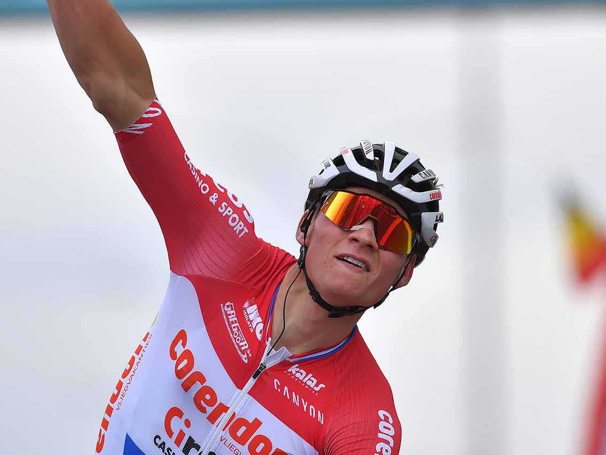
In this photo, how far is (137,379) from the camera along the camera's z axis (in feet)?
33.4

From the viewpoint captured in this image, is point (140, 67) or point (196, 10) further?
point (196, 10)

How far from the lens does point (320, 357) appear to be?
1001cm

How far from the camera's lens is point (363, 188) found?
9867mm

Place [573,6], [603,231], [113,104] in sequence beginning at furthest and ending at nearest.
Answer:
[603,231], [573,6], [113,104]

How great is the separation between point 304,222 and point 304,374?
20.9 inches

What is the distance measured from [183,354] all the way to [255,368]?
27 cm

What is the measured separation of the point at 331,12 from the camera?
27.7 meters

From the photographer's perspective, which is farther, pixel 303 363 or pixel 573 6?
pixel 573 6

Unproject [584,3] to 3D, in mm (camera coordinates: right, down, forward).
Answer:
(2691, -2136, 27282)

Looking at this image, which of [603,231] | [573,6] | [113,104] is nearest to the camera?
[113,104]

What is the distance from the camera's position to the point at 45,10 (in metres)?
27.0

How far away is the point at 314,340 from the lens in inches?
395

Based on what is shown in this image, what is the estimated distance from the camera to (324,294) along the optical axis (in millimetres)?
9639

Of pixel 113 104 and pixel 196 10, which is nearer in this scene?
pixel 113 104

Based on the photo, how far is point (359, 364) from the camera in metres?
10.0

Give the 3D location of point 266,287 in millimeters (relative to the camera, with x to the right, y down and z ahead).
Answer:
(-131, 215, 10275)

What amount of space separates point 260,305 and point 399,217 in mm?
686

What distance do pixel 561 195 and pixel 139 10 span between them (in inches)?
666

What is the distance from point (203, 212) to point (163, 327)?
0.57 metres

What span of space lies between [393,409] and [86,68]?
67.4 inches

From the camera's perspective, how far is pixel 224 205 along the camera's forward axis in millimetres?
9879

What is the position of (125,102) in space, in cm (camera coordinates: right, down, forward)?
(-57, -40, 913)
